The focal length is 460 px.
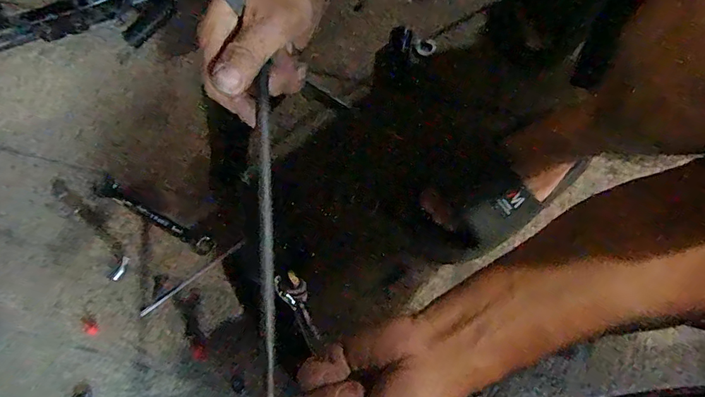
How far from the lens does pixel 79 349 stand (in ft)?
1.681

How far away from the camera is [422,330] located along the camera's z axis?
0.923 ft

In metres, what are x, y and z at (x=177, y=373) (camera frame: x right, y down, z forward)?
(-0.195, 0.196, 0.510)

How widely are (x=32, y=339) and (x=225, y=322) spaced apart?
0.708 ft

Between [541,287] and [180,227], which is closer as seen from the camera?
[541,287]

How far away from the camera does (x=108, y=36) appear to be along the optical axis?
23.46 inches

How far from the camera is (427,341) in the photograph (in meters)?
0.276

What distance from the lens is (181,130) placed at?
586 millimetres

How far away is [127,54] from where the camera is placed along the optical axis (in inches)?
23.75

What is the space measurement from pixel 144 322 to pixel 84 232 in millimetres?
134

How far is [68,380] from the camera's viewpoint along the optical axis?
1.655 feet

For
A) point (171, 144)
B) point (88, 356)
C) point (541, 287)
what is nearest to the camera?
point (541, 287)

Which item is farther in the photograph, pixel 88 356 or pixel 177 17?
pixel 177 17

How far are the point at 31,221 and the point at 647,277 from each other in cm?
62.3

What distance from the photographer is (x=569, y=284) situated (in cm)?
26.9

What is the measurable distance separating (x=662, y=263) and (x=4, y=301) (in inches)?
25.15

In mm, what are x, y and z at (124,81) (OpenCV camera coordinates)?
(-299, -153, 599)

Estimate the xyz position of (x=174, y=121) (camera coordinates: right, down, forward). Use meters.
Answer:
(-0.230, -0.100, 0.587)

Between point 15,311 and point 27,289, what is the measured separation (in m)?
0.027

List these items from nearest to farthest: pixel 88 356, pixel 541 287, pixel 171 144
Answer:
pixel 541 287, pixel 88 356, pixel 171 144

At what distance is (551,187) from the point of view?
1.704 ft

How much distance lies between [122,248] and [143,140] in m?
0.141

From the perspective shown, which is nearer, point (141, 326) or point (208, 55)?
point (208, 55)
